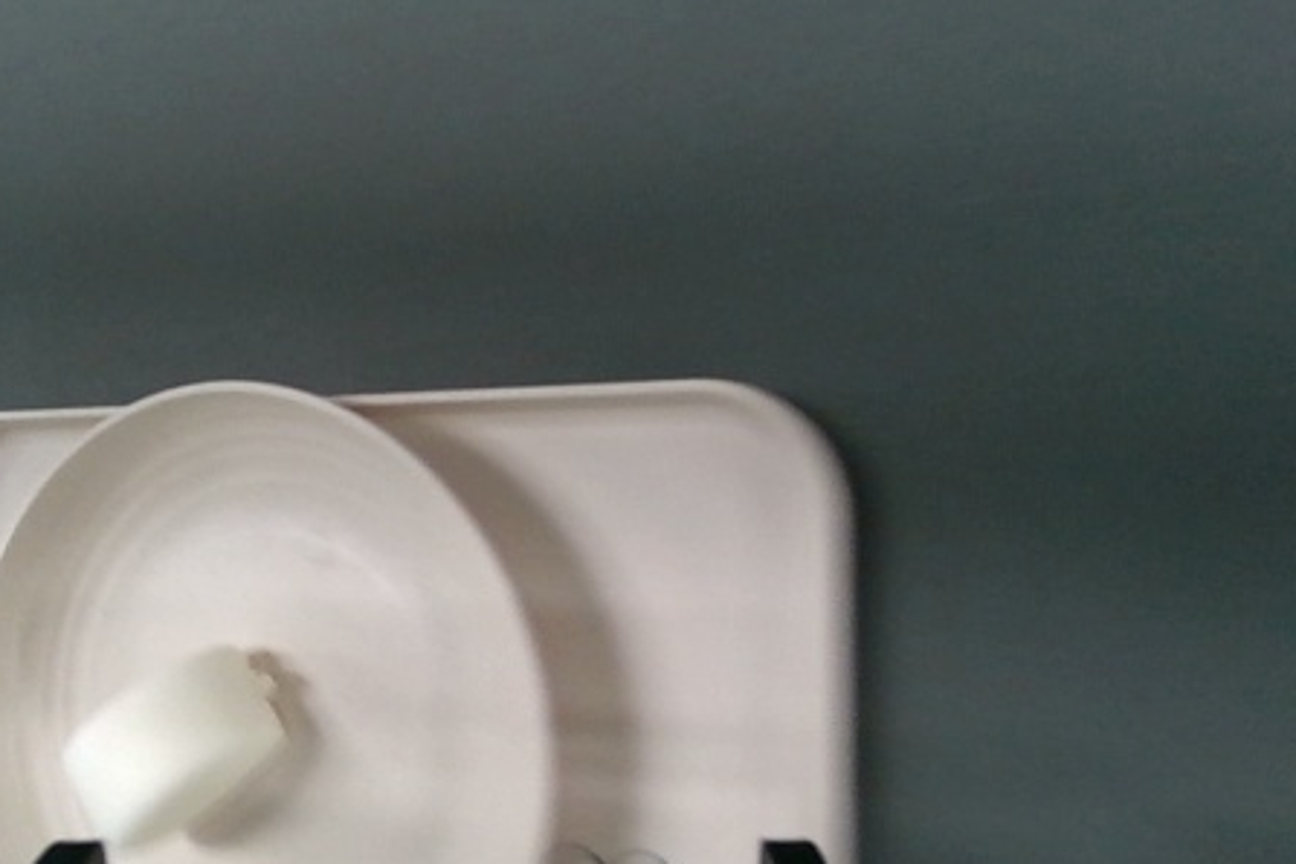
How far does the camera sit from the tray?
~28.4 centimeters
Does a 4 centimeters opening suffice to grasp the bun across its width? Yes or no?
no
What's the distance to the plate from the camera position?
~32.3 centimeters
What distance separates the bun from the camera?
~31.1 centimeters
